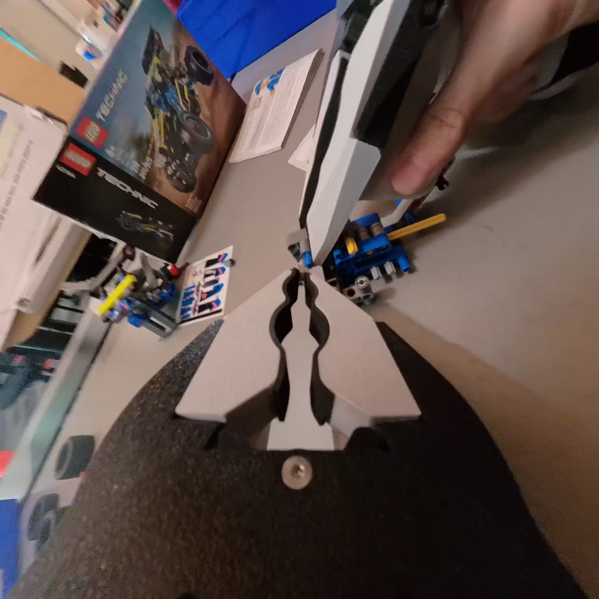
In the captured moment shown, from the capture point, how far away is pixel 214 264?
0.28m

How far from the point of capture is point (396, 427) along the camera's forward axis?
62 mm

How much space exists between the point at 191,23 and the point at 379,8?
490 millimetres

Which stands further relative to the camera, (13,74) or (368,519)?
(13,74)

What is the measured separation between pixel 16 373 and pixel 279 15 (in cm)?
229.2

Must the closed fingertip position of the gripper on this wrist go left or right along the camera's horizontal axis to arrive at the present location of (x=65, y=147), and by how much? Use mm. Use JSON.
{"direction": "left", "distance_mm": 217}

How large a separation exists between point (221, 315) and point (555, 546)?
0.772 ft

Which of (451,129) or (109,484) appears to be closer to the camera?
(109,484)

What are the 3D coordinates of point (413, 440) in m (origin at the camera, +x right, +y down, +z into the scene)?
(0.027, 0.033, 0.059)

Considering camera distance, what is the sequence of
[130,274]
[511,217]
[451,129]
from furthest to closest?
[130,274]
[511,217]
[451,129]

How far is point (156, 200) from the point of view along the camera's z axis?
29.6cm

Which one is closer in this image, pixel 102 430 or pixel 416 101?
pixel 416 101

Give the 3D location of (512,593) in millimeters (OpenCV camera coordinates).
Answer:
(31, 43, 37)

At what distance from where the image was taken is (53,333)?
2.156 ft

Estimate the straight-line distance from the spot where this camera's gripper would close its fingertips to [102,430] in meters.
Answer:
0.33

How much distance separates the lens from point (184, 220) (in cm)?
32.4

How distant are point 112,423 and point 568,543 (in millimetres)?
382

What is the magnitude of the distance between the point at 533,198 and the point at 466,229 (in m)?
0.03

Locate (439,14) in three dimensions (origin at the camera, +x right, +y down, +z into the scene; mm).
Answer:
(42, -85, 75)

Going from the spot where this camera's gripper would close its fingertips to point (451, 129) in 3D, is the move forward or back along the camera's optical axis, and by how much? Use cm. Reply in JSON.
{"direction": "back", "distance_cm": 5.2}

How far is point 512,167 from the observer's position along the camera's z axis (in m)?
0.14

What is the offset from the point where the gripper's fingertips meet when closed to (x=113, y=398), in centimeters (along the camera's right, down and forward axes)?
(-23.2, 13.8, 16.1)

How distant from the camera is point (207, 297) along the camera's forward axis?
266mm

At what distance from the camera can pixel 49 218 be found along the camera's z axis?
30.6cm

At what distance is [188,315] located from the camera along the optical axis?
0.906ft

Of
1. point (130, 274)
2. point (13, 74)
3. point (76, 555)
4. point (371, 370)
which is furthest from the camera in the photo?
point (13, 74)
